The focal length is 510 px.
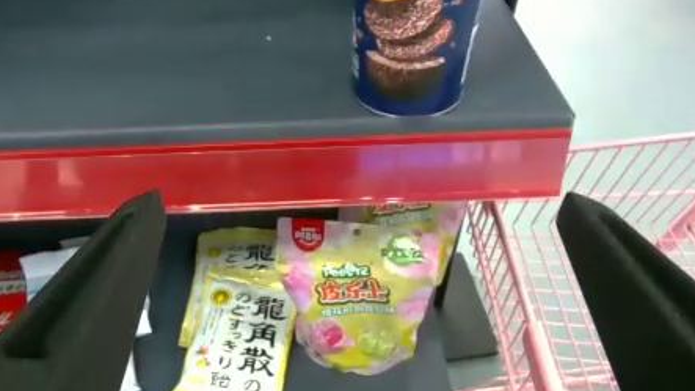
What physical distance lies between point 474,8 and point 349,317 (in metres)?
0.393

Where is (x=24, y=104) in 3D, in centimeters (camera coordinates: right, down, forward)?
(-20.1, -5.7, 31.8)

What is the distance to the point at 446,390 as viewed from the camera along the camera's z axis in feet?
2.033

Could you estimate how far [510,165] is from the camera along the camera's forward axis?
1.020 feet

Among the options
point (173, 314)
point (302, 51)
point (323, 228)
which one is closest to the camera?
point (302, 51)

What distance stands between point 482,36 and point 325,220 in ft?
0.852

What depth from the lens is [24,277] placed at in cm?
70.1

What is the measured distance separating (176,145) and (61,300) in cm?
21.9

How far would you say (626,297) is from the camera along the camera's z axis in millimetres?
101

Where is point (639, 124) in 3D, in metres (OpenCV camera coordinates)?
(1.024, -0.247, 1.935)

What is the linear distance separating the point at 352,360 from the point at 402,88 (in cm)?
41.2

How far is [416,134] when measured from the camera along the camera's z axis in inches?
11.78

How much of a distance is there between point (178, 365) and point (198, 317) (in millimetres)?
63

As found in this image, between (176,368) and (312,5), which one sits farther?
(176,368)

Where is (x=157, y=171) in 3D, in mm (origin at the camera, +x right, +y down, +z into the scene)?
(-108, -13, 292)

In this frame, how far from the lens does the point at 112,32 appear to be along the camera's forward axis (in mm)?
391

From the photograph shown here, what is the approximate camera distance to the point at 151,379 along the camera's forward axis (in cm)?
62.2

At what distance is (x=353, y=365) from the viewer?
2.028 ft

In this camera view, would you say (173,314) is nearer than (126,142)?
No

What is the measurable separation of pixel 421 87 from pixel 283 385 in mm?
452

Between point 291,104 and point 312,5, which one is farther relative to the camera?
point 312,5

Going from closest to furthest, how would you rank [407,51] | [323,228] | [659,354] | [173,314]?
[659,354] → [407,51] → [323,228] → [173,314]

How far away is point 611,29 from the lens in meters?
2.362
